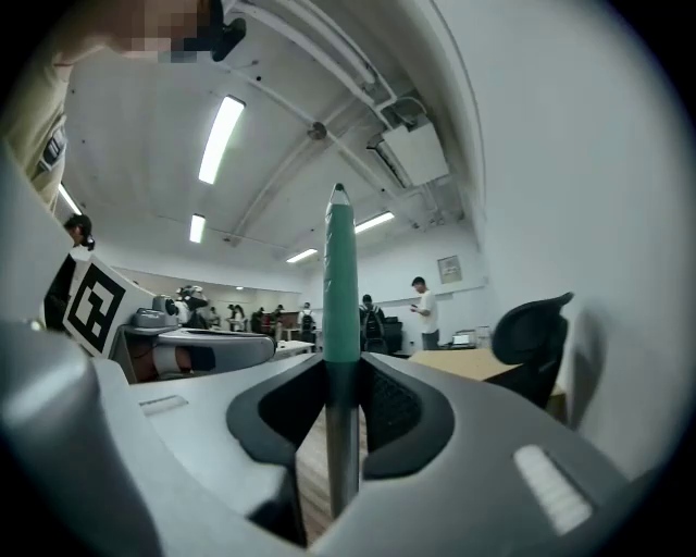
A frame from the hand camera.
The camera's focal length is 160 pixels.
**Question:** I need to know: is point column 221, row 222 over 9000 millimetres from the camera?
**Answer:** No

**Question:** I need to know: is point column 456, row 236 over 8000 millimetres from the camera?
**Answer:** No

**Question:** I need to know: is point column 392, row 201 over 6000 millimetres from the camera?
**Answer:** No

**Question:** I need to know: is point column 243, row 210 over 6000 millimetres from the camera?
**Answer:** No

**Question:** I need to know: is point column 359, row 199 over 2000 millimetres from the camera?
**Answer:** Yes

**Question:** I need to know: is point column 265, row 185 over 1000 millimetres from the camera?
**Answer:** Yes

